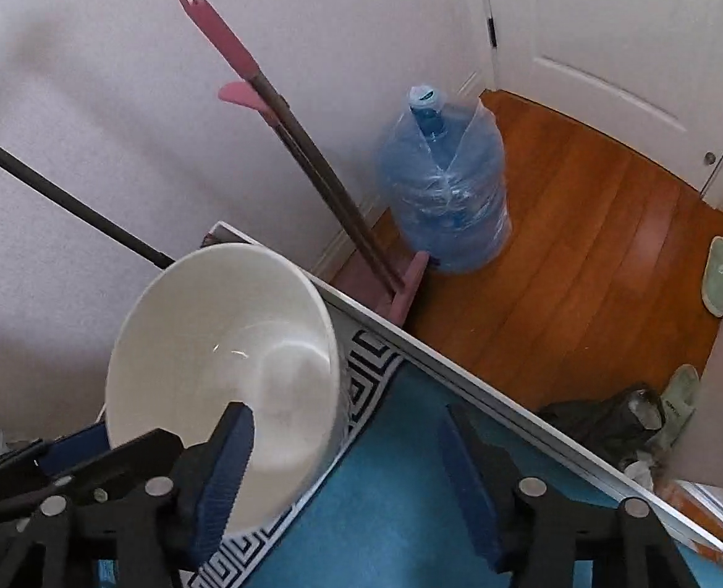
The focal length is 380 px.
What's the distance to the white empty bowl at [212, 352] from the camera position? The camera depth at the white empty bowl at [212, 352] is 17.3 cm.
